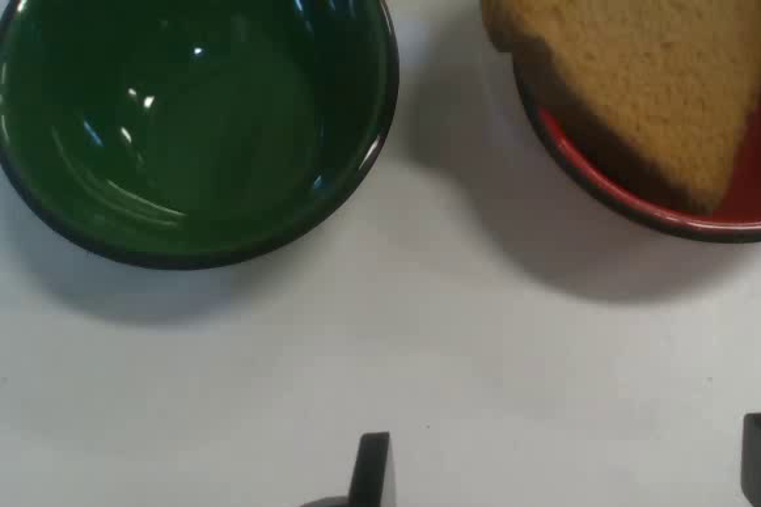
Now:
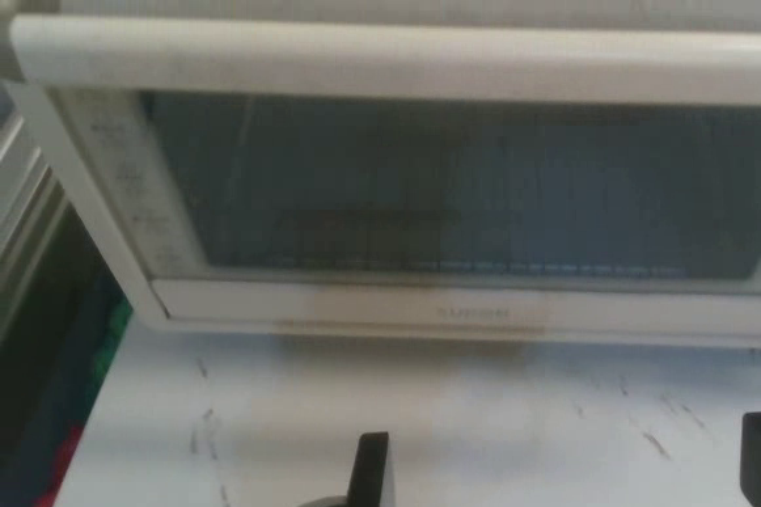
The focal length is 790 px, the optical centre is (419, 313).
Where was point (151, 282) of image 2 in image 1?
out of view
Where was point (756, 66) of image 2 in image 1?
out of view
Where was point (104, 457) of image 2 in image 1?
out of view
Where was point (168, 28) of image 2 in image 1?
out of view
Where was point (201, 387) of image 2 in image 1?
out of view
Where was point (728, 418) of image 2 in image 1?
out of view
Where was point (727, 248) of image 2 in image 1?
out of view
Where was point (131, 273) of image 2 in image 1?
out of view
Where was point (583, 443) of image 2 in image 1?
out of view
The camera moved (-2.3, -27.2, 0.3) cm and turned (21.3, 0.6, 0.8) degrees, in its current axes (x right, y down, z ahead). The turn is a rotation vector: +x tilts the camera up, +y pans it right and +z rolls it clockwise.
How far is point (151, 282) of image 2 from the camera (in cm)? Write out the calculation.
Match in image 1: out of view, so can't triangulate
Depth ≈ 48.4 cm
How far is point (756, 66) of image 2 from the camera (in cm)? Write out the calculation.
Match in image 1: out of view, so can't triangulate
Depth ≈ 27.2 cm
